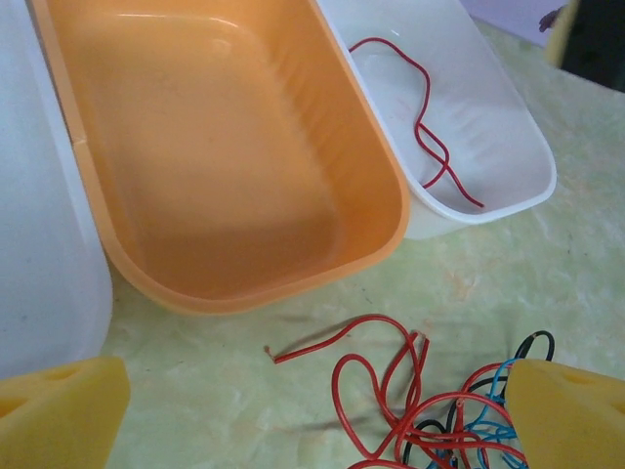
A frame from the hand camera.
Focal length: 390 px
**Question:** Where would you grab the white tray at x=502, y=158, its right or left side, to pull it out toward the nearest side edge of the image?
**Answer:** right

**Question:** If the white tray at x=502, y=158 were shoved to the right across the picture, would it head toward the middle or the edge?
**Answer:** the edge

